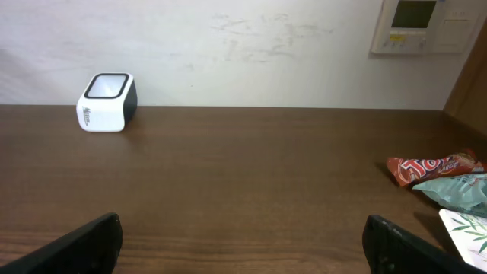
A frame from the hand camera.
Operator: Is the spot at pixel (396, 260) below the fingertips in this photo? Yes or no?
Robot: Yes.
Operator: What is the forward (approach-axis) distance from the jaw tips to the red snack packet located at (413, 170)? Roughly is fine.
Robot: The red snack packet located at (413, 170) is 24 cm ahead.
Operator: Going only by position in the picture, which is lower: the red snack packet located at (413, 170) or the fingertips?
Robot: The fingertips are lower in the picture.
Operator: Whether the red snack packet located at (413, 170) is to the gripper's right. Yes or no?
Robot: yes
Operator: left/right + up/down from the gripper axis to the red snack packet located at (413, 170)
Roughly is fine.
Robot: The sideways and vertical offset from the gripper's axis to the red snack packet located at (413, 170) is 26 cm to the right and 13 cm down.
